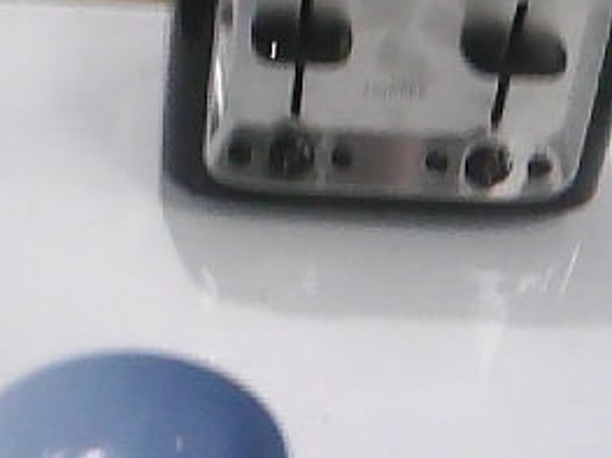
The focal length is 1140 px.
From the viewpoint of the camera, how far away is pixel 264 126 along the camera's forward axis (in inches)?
26.02

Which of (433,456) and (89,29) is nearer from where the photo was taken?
(433,456)

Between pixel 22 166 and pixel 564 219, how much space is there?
0.339 m

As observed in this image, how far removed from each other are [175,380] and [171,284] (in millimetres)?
138

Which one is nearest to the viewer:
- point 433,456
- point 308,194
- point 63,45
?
point 433,456

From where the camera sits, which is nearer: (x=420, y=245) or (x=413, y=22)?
(x=413, y=22)

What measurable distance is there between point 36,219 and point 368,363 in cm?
22.2

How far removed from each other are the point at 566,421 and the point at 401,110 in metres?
0.199

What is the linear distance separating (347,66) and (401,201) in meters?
0.090

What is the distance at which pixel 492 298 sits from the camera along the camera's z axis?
645 millimetres

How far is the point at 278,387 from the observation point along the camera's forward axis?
57.0cm

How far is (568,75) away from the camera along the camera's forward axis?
647 mm

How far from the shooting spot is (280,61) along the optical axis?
623 mm

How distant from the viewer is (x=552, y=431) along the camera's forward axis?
56.4 centimetres

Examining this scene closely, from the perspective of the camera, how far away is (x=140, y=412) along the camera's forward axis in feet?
1.650

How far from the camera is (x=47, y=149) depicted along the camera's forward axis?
0.735m

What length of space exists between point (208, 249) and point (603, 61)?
24.1 centimetres

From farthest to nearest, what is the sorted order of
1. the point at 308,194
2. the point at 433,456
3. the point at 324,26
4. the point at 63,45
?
1. the point at 63,45
2. the point at 308,194
3. the point at 324,26
4. the point at 433,456

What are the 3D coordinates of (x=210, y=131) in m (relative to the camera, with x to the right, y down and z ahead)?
(-0.055, -0.056, 0.658)

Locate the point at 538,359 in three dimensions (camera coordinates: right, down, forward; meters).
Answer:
(0.121, 0.069, 0.606)

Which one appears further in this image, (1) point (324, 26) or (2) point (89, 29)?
(2) point (89, 29)

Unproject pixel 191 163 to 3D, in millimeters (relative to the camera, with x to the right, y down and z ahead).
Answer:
(-67, -38, 670)

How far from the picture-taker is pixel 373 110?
0.656m
